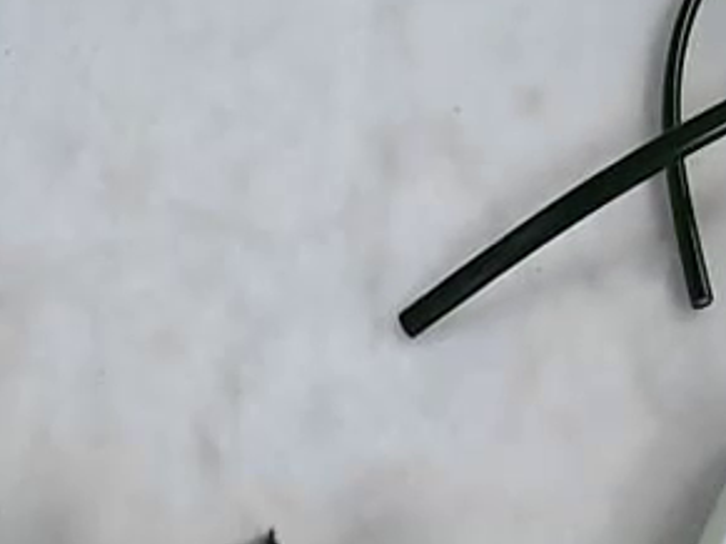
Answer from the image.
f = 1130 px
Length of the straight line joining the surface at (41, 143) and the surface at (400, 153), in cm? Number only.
6.0
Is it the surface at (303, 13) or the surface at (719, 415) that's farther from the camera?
surface at (303, 13)
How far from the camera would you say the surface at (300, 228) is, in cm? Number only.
18.1
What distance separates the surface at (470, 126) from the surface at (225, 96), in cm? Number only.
4.1
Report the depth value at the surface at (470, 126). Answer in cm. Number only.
18.6
